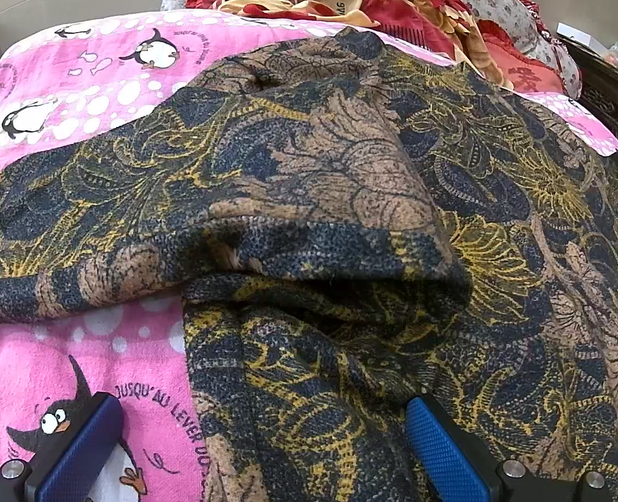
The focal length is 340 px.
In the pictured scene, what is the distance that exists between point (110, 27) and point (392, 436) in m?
0.348

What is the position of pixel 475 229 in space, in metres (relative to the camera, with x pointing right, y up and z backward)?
(0.083, 0.013, -0.156)

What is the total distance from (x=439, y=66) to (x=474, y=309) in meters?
0.232

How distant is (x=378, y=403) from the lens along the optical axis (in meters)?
0.092

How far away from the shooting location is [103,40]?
0.213 m

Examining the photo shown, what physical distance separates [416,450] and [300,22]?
1.184ft

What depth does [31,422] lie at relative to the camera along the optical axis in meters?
0.072

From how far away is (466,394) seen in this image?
104mm

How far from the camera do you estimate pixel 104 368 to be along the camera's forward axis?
0.091m

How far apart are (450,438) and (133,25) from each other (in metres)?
0.342

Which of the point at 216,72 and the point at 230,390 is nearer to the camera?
the point at 230,390

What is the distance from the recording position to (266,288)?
97 mm

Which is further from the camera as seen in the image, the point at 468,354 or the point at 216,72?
the point at 216,72

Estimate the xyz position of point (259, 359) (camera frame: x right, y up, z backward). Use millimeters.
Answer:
(-13, -29, -88)

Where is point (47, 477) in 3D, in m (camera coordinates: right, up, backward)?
(-0.055, -0.047, -0.044)

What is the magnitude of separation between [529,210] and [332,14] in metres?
0.406

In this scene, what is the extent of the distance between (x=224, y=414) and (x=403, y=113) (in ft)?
0.689

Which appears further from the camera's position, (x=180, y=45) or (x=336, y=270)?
(x=180, y=45)

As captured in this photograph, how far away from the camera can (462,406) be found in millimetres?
102

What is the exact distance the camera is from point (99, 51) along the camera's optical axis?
20.9 cm

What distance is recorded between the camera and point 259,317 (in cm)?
9.5

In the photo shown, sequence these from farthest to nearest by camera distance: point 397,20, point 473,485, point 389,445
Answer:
point 397,20
point 389,445
point 473,485

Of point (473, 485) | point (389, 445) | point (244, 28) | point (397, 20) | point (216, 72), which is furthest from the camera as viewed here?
point (397, 20)
